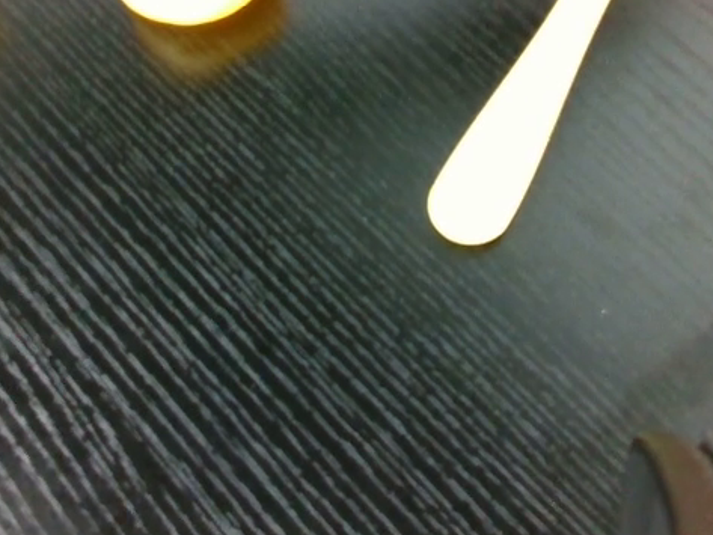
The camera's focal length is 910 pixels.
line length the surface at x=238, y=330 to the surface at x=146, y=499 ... 4.9cm
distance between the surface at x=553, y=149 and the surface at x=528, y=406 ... 7.2cm
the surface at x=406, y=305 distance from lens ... 24.5cm
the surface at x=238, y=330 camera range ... 24.4cm
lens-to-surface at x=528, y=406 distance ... 23.5cm
